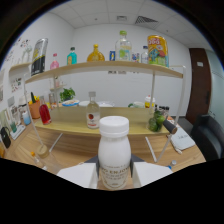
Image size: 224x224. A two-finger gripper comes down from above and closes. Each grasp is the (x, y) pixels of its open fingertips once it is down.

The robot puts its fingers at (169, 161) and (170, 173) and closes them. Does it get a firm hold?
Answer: Yes

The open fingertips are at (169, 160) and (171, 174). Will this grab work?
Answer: Yes

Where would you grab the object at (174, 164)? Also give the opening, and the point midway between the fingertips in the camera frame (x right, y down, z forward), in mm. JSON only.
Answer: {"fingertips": [[168, 161], [170, 173]], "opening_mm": 48, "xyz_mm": [179, 171, 184]}

